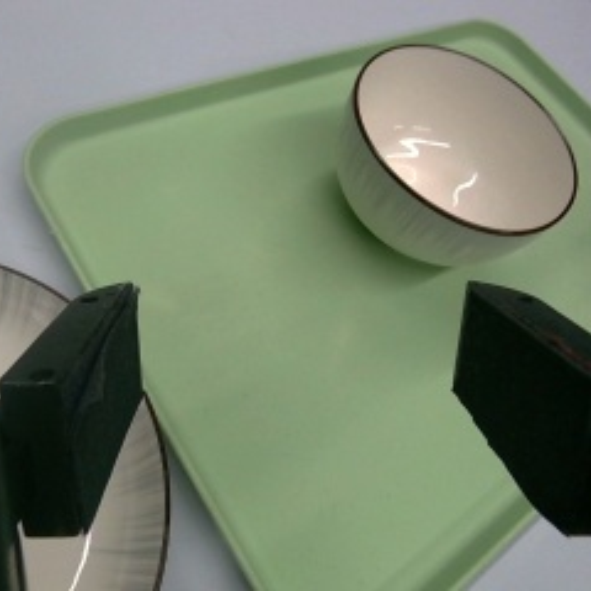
Input: Compared to 20 cm, is the bowl @ x=456, y=173 wider?
[a] Yes
[b] No
Output: b
Input: Of the bowl @ x=456, y=173 and the tray @ x=301, y=323, which lies nearer to the camera?
[a] the tray
[b] the bowl
Output: a
